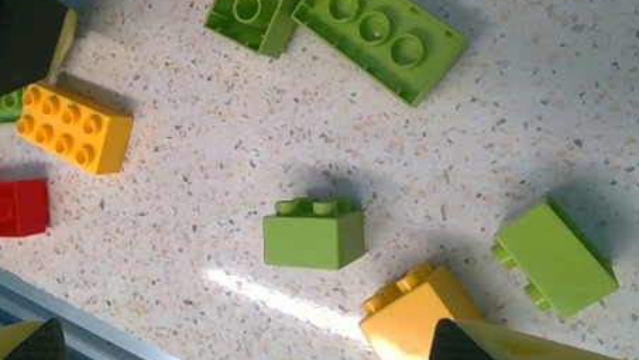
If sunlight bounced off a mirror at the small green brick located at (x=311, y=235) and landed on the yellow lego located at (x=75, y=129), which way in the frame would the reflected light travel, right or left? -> left
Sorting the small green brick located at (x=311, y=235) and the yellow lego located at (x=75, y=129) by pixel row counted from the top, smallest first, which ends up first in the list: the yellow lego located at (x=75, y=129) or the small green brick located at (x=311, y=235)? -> the yellow lego
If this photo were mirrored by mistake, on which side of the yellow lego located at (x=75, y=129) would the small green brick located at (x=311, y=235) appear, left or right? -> left
